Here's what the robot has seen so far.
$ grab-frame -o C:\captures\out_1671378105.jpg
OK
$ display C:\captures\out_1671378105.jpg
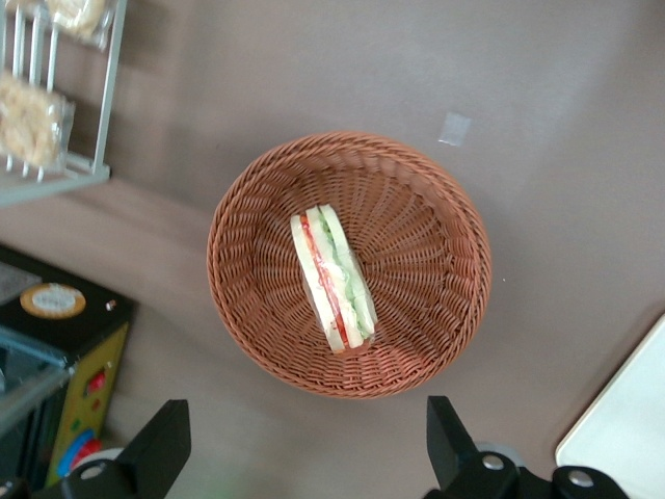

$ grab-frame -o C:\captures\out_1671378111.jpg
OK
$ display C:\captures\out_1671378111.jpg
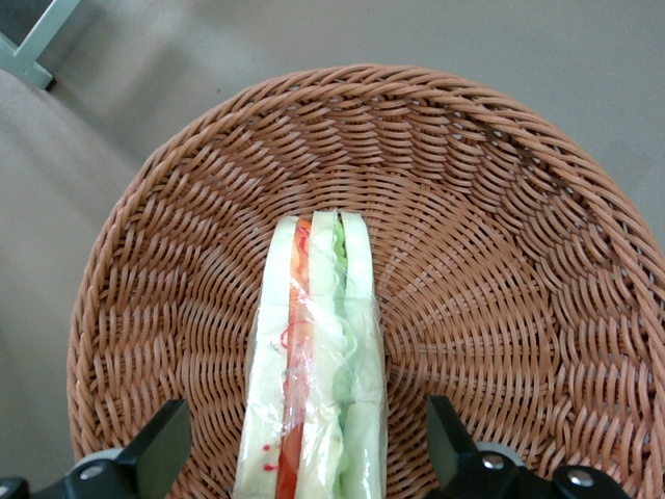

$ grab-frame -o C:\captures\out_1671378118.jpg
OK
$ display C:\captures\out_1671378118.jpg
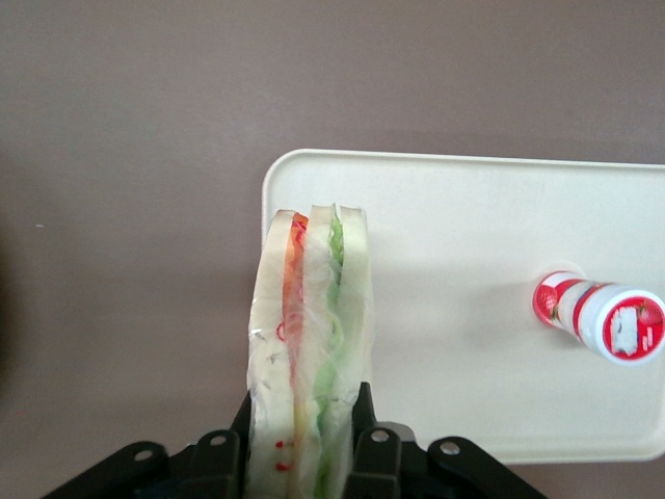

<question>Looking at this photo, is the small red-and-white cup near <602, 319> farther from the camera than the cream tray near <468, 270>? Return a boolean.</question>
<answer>false</answer>
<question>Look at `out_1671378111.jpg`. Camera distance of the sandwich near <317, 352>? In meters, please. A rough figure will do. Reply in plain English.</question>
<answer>From where the picture was taken, the sandwich near <317, 352> is about 0.15 metres away.</answer>
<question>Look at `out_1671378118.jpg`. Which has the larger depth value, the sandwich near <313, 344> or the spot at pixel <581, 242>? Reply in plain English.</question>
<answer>Out of the sandwich near <313, 344> and the spot at pixel <581, 242>, the one further from the camera is the spot at pixel <581, 242>.</answer>
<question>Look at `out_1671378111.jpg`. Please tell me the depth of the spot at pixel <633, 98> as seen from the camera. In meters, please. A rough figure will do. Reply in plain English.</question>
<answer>The camera sees the spot at pixel <633, 98> at a depth of 0.23 metres.</answer>
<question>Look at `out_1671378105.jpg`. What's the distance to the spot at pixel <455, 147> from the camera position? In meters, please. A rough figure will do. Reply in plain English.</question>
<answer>From where the picture was taken, the spot at pixel <455, 147> is about 0.42 metres away.</answer>
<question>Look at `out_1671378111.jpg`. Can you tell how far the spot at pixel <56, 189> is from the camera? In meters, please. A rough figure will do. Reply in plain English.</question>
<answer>The z-distance from the camera to the spot at pixel <56, 189> is 0.29 metres.</answer>
